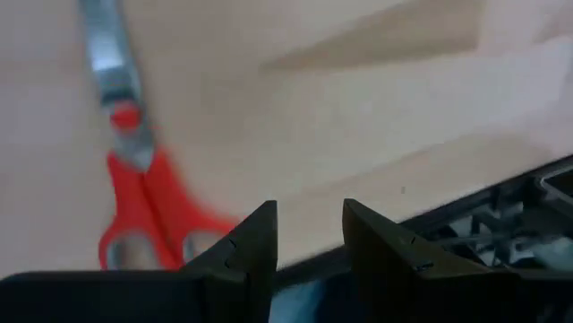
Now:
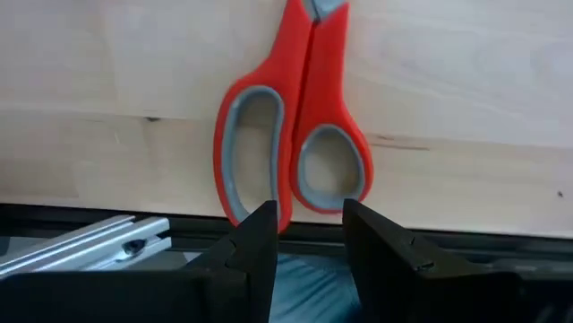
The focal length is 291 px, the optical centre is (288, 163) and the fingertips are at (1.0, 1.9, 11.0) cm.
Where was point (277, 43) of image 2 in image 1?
[119, 204]
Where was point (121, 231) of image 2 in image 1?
out of view
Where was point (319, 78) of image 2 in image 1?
[170, 205]
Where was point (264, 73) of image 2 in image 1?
[119, 226]
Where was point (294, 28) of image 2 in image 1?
[126, 188]
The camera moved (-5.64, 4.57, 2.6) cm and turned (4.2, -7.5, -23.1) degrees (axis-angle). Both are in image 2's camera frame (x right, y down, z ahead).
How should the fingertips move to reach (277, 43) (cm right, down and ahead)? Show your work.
Match in image 1: (119, 204)
Lens distortion: small
With the camera's turn undone = (119, 204) rotated by (-4.2, 7.5, 23.1) degrees = (159, 164)
Shift in y = 164 - 43 = 121 px
Pixels from centre = 164 - 163 = 1 px
Depth = (focal length · move down - pixels from centre · move ahead) / shift = (291 · 4.57 - 1 · 2.6) / 121 = (1329.87 - 2.6) / 121 = 1327.27 / 121 = 11.0 cm
Right of the camera = (x - centre x) · depth / focal length = (277 - 288) · 11.0 / 291 = -0.4 cm
Down from the camera = (y - centre y) · depth / focal length = (43 - 163) · 11.0 / 291 = -4.5 cm
From the fingertips = (right, down, depth) - fingertips = (-0.4, -4.5, 11.0) - (1.0, 1.9, 11.0) = (-1.4, -6.4, 0.0) cm
Would the fingertips close on that exact spot? no
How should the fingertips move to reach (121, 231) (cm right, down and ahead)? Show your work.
Match in image 1: out of view, so can't triangulate
Depth ≈ 15.5 cm
Right of the camera = (x - centre x) · depth / focal length = (121 - 288) · 15.5 / 291 = -8.9 cm
Down from the camera = (y - centre y) · depth / focal length = (231 - 163) · 15.5 / 291 = 3.6 cm
From the fingertips = (right, down, depth) - fingertips = (-8.9, 3.6, 15.5) - (1.0, 1.9, 11.0) = (-9.9, 1.7, 4.5) cm
Would the fingertips close on that exact spot? no
